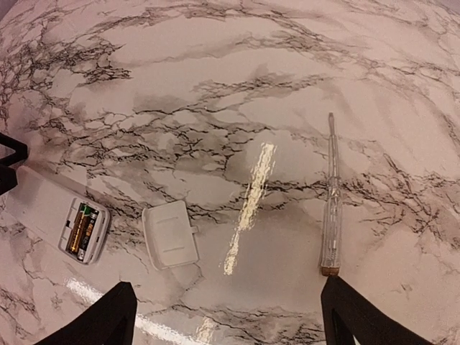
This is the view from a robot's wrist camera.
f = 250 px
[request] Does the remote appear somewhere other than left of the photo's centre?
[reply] no
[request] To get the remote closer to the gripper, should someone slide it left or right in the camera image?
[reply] right
